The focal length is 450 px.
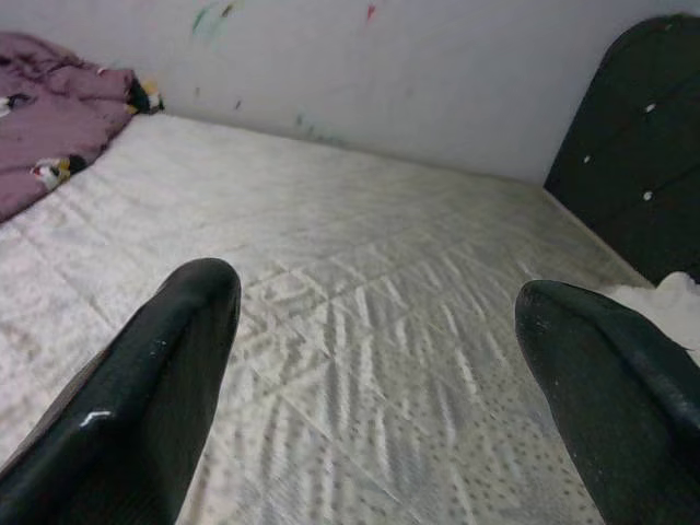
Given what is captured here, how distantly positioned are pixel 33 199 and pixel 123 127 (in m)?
0.424

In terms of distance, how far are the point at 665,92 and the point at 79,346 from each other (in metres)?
1.321

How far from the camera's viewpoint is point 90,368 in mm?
64

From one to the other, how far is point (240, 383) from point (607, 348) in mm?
523

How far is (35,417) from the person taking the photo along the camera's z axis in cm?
45.5

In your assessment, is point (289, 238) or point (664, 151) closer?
point (289, 238)

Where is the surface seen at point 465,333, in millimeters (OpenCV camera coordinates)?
(186, 119, 731)

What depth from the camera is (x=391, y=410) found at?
559 mm

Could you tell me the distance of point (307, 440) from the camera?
49.6cm

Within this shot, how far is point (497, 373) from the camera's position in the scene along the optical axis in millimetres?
664

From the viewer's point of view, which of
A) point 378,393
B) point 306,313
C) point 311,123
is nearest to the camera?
point 378,393

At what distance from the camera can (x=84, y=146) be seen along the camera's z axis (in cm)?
94.7

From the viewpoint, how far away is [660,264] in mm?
1021

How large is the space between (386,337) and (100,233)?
50.8cm

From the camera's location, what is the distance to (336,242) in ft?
2.915

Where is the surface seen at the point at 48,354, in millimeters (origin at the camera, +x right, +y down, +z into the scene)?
(-357, 111, 522)

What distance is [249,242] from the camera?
820mm

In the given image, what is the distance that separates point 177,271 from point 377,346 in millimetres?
580

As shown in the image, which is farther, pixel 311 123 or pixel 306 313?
pixel 311 123

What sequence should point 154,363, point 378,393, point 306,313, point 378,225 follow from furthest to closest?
1. point 378,225
2. point 306,313
3. point 378,393
4. point 154,363

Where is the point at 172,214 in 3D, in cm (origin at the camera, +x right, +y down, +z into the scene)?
(-34.2, -8.7, 84.5)

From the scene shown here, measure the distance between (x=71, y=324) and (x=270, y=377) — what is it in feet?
0.867

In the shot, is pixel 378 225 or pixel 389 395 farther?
pixel 378 225
